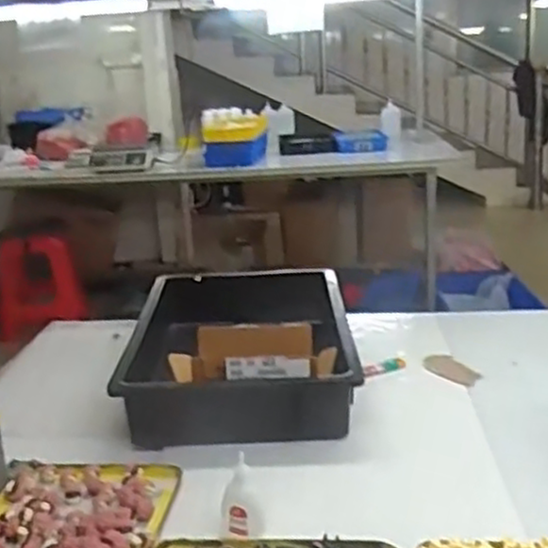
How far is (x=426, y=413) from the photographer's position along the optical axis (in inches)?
37.35

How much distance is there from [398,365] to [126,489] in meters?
0.467

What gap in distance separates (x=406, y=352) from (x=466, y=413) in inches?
8.11

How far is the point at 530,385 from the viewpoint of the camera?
1.037 meters

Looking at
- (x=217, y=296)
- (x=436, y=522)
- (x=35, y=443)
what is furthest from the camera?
(x=217, y=296)

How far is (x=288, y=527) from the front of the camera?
772 millimetres

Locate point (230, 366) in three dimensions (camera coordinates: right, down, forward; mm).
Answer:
(-54, 114, 908)

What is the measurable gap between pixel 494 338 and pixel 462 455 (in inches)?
13.67

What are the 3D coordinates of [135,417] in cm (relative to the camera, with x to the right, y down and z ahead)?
(-17.4, 17.9, 91.3)

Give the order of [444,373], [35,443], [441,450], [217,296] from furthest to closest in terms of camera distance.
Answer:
[217,296] → [444,373] → [35,443] → [441,450]

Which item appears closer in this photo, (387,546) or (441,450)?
(387,546)

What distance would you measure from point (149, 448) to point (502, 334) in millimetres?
606

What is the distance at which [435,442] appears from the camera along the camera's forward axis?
89.7 cm

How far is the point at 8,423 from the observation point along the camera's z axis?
3.316 ft

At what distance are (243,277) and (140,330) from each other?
0.295 metres

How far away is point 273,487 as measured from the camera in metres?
0.835

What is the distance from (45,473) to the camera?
0.867 m

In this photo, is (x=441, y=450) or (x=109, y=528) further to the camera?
(x=441, y=450)

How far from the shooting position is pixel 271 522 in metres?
0.771

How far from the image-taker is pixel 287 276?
4.229ft

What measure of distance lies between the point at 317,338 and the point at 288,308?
0.826 feet

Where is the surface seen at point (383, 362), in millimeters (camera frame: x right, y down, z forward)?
(165, 134, 1113)

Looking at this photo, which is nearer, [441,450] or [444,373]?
[441,450]
